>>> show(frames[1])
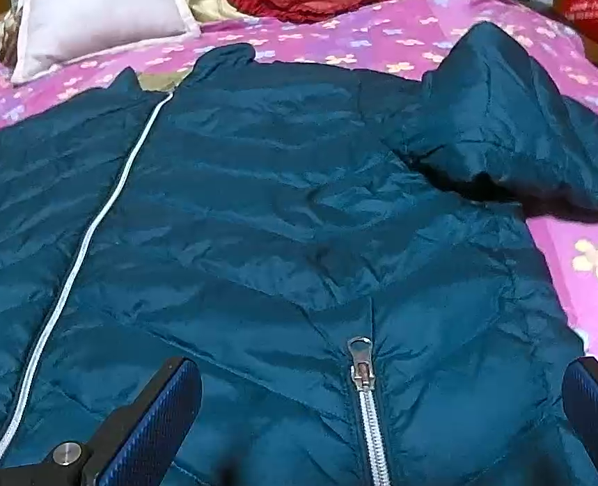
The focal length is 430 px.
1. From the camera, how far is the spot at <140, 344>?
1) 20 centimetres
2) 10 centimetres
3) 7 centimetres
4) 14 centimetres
1
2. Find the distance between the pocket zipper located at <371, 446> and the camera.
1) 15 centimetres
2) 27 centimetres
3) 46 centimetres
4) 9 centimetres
1
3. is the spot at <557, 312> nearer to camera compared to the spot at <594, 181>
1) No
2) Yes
2
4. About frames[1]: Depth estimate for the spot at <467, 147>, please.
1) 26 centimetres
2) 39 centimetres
1
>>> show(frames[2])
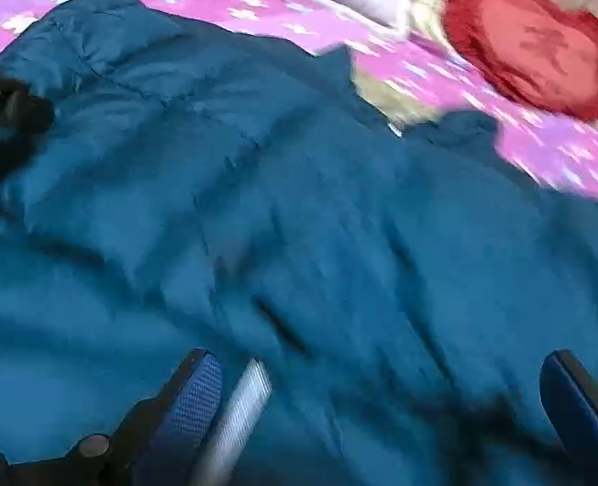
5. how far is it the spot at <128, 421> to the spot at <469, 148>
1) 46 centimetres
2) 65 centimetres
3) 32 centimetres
3
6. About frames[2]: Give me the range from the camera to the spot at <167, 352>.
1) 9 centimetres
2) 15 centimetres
2
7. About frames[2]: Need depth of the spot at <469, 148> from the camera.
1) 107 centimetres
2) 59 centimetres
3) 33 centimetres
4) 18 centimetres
3
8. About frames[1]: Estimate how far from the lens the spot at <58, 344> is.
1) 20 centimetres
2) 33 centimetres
1
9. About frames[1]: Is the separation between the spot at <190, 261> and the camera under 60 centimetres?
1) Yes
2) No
1
